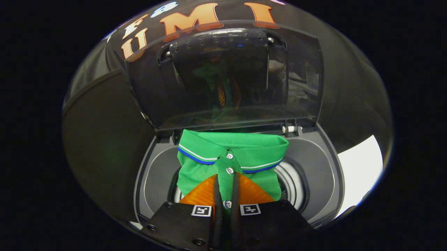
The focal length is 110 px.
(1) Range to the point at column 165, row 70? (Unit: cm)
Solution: about 14.9 cm
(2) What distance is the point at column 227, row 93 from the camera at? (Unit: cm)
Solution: about 17.6 cm
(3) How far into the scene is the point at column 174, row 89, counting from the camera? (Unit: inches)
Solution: about 6.9 in
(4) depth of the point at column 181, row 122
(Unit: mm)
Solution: about 220 mm
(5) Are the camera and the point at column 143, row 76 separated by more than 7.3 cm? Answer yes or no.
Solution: yes
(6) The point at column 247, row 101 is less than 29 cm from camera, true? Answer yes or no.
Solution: yes
